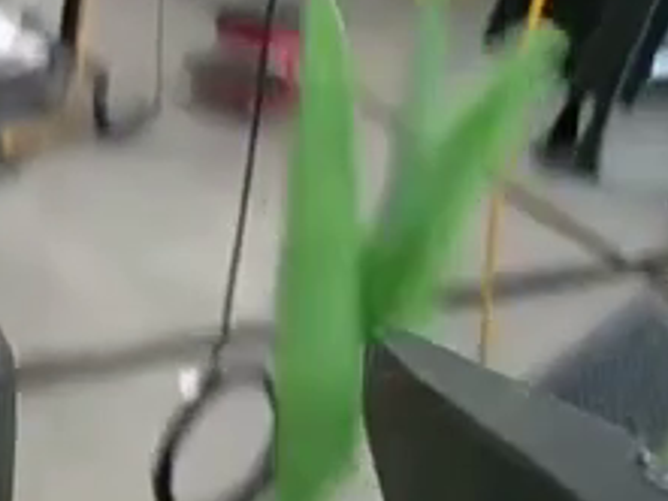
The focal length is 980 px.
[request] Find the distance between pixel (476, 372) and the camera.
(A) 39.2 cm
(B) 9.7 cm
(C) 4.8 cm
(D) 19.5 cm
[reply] (B) 9.7 cm
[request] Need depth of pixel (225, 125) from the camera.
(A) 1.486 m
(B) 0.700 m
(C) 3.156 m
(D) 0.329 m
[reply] (C) 3.156 m
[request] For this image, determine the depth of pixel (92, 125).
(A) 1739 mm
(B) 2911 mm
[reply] (B) 2911 mm
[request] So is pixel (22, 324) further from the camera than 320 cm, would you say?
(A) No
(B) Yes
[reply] (A) No
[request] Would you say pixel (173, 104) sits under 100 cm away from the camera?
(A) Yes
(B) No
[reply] (B) No
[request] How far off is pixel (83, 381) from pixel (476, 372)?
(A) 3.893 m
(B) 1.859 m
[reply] (B) 1.859 m
